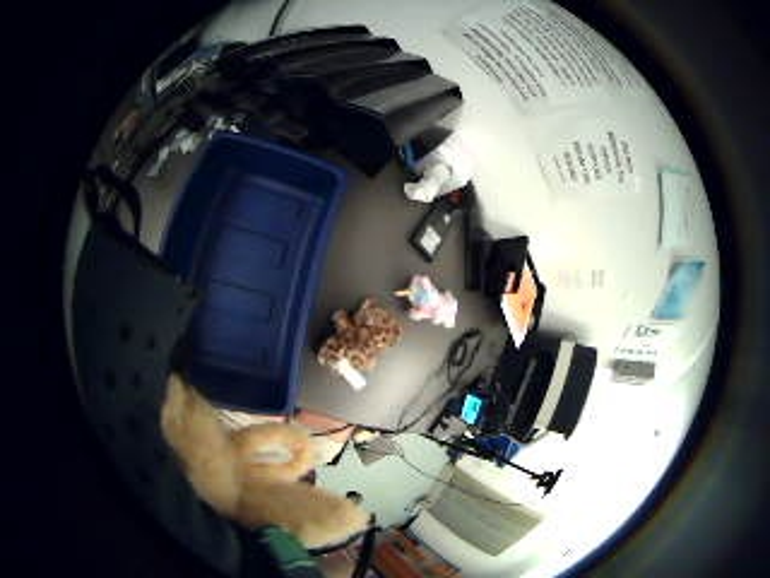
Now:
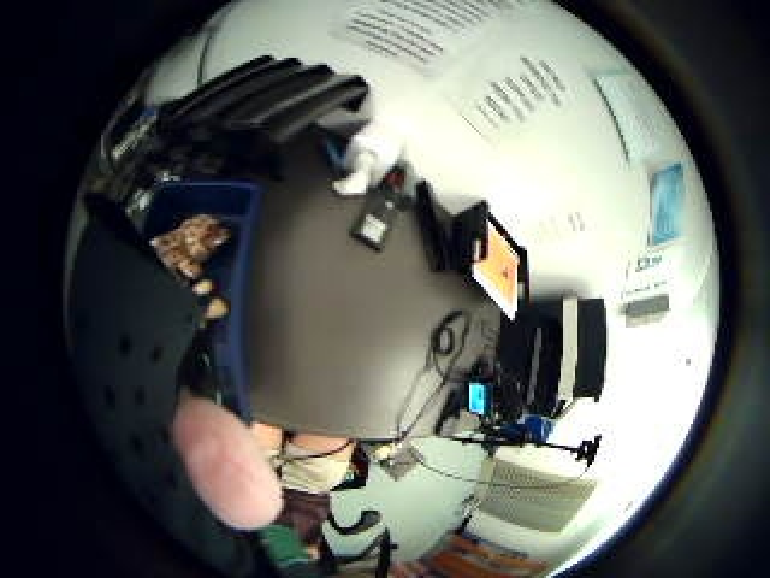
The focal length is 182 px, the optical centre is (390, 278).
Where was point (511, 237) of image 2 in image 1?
[536, 273]
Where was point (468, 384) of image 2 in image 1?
[465, 395]
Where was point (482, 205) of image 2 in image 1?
[522, 240]
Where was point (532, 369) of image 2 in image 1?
[519, 394]
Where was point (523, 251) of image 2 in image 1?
[542, 289]
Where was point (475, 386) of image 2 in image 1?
[472, 399]
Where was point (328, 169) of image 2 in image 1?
[399, 168]
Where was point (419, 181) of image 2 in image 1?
[475, 203]
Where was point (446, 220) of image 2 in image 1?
[487, 243]
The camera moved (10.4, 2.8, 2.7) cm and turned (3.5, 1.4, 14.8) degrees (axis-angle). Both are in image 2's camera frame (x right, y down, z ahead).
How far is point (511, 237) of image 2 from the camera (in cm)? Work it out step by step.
Match in image 1: (536, 273)
Lens distortion: too large to triangulate
Depth by eye ≈ 61.6 cm
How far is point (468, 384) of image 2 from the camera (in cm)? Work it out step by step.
Match in image 1: (465, 395)
Lens distortion: too large to triangulate
Depth by eye ≈ 50.6 cm
